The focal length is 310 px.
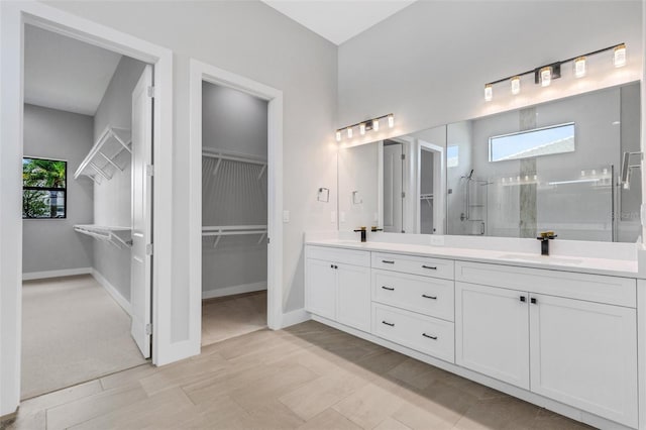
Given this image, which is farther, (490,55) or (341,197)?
(341,197)

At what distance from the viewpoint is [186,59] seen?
101 inches

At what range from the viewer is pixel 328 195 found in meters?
3.70

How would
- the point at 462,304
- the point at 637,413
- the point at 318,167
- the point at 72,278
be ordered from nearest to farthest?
the point at 637,413 → the point at 462,304 → the point at 318,167 → the point at 72,278

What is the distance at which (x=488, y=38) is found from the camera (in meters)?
2.59

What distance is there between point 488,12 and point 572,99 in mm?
1036

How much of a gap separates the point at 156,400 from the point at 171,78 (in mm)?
2283

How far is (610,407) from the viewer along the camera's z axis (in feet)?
5.14

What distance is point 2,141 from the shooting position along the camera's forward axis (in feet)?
5.80

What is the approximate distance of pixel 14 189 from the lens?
5.97 feet

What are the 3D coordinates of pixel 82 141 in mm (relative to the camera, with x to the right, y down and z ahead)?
(-4885, -1485, 6359)

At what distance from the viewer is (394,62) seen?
329 centimetres

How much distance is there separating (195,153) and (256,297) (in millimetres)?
2526

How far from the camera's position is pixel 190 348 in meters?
2.54

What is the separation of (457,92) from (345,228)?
1.82 m

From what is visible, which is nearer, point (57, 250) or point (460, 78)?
point (460, 78)

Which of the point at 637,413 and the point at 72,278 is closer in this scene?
the point at 637,413

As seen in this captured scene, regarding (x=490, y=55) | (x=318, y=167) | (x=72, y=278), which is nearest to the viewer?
(x=490, y=55)

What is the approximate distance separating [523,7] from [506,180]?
1308mm

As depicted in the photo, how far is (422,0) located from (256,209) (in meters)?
3.37

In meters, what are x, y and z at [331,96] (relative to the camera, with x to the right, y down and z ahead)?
(0.10, -1.44, 3.81)

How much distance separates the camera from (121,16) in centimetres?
222

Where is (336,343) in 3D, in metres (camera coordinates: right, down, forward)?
(0.12, 1.16, 2.82)
